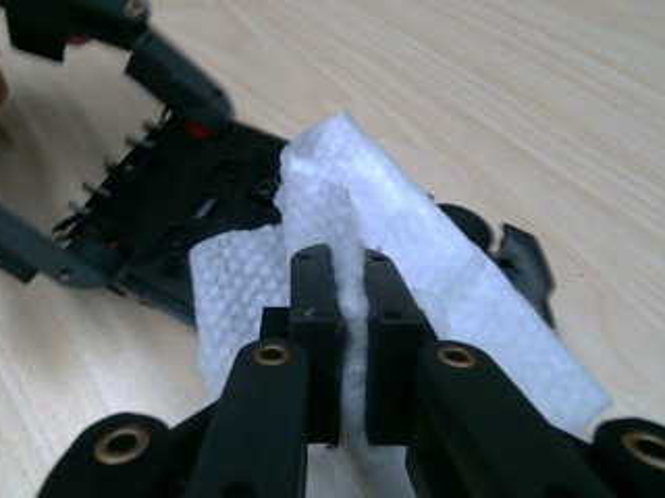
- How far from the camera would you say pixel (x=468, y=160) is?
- 191 millimeters
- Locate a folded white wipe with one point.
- (x=433, y=270)
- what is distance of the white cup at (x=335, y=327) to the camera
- not in the image
